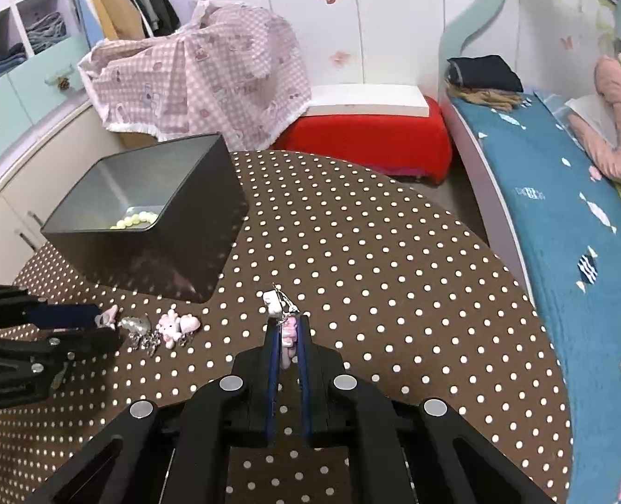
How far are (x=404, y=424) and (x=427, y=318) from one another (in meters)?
0.092

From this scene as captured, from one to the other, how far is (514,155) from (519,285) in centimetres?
82.8

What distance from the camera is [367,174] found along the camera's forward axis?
9.20 inches

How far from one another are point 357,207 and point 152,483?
203 mm

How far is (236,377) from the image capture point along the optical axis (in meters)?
0.079

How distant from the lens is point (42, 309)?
0.129 metres

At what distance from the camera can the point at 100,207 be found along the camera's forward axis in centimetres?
21.8

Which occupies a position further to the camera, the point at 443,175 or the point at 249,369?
the point at 443,175

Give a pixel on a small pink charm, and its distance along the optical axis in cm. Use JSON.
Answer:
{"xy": [288, 331], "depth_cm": 12.3}

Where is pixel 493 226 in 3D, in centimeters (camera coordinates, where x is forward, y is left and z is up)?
(68.2, -51.2, 7.5)

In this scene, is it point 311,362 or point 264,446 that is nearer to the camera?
point 264,446

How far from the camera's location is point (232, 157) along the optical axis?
0.285 meters

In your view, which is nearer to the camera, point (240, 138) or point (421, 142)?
point (240, 138)

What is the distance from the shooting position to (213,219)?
0.176 meters

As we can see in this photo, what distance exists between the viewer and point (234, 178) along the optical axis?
0.199 metres

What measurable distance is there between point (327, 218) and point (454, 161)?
1409 mm

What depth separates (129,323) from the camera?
160 mm

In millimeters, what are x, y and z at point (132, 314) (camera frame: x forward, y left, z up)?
(175, 127, -45)
